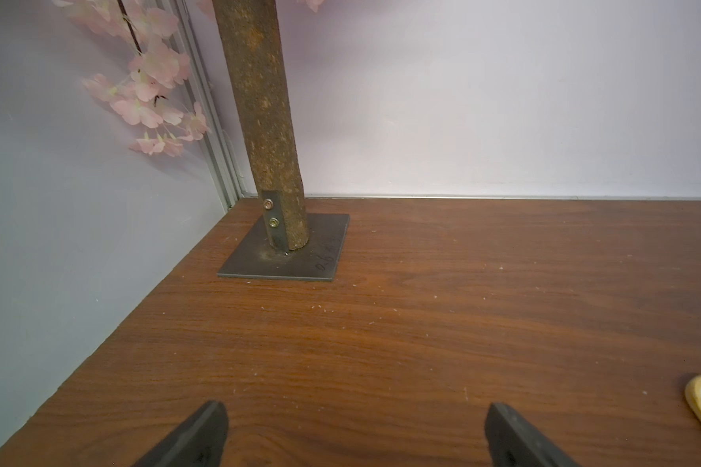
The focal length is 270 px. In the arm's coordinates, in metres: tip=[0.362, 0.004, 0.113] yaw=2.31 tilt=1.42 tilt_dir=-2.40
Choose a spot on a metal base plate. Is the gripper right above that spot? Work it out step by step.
Metal base plate: pixel (255, 260)
Where the gripper would land: below the image
Gap right in the image ≈ -0.130 m
Gap up in the image ≈ 0.217 m
Image right, in the arm's axes = (cos(yaw), sin(yaw)) = (cos(2.31), sin(2.31)) = (-0.674, 0.739)
Image up, in the arm's axes = (-sin(yaw), cos(yaw)) = (-0.739, -0.674)
Move = gap right · image right + gap up · image up = -0.130 · (-0.674, 0.739) + 0.217 · (-0.739, -0.674) = (-0.073, -0.242) m
New position = tip + move = (0.362, 0.004) + (-0.073, -0.242) = (0.289, -0.238) m
Distance to move = √((-0.073)² + (-0.242)²) = 0.253 m
Lined up (within 0.02 m)? 0.253 ≥ 0.02, so no
